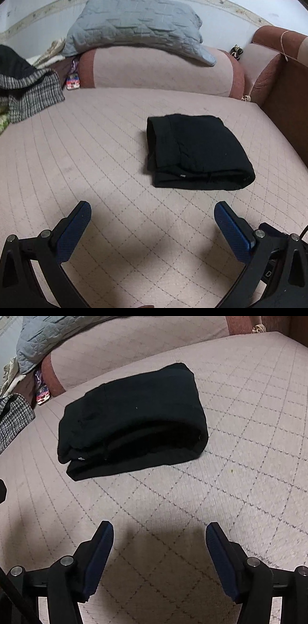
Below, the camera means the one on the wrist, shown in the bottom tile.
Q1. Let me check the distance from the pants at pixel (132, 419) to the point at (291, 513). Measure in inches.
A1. Roughly 6.5 inches

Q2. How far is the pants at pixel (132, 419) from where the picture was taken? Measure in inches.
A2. Roughly 6.7 inches

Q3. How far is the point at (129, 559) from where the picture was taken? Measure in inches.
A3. Roughly 5.9 inches

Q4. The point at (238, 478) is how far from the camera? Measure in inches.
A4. Roughly 6.3 inches

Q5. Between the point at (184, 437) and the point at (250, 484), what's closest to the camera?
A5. The point at (250, 484)

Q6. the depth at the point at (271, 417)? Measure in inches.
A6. Roughly 7.4 inches

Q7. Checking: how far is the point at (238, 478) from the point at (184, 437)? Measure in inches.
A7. Roughly 2.6 inches

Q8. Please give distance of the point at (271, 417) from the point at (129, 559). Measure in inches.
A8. Roughly 9.0 inches

